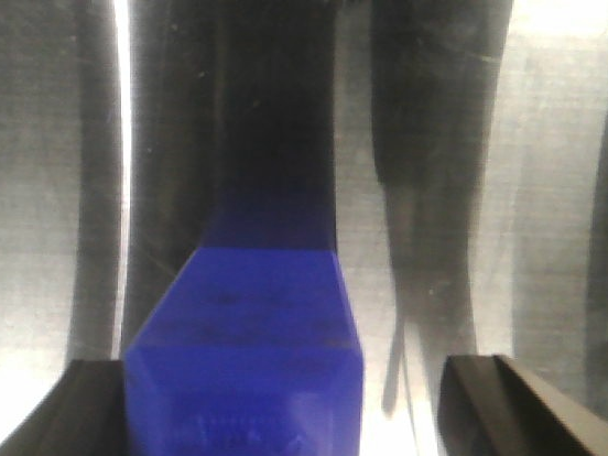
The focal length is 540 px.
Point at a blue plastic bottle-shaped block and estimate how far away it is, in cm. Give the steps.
Pixel: (242, 366)
Opposite edges: (127, 388), (361, 388)
Size in the image = 361 - 127 = 234 px
True size ≈ 4.2 cm
Distance = focal length * true size / size in the image = 540 * 4.2 / 234 = 9.7 cm
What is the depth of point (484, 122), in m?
0.152
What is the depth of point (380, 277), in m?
0.163
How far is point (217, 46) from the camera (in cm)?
14.8
